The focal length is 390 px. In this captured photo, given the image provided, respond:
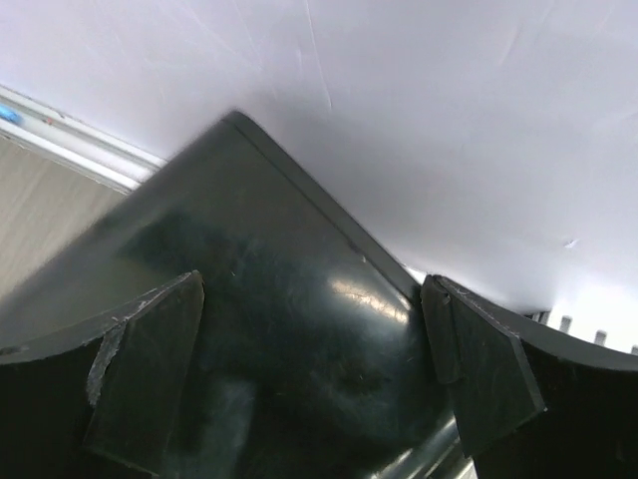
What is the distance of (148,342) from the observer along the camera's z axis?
102 mm

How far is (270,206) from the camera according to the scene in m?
0.159

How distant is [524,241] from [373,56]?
0.144m

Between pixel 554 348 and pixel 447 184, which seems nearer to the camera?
pixel 554 348

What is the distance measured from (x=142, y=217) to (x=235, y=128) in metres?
0.054

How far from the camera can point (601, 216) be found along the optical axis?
0.547 ft

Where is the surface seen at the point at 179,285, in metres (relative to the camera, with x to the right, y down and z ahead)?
(-0.047, 0.016, 0.129)

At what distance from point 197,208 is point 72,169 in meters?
0.298

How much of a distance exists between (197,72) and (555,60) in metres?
0.169

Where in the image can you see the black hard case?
(298, 339)

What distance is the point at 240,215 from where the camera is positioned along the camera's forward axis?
0.518 feet

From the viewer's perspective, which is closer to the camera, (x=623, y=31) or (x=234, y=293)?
(x=623, y=31)

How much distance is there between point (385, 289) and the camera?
152mm

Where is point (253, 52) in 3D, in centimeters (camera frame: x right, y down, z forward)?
(-2.9, -8.1, 16.9)

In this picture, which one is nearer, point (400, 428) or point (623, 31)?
point (623, 31)

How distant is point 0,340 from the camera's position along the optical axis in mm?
145

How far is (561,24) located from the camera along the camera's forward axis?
101mm

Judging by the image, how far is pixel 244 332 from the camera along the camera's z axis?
148 millimetres
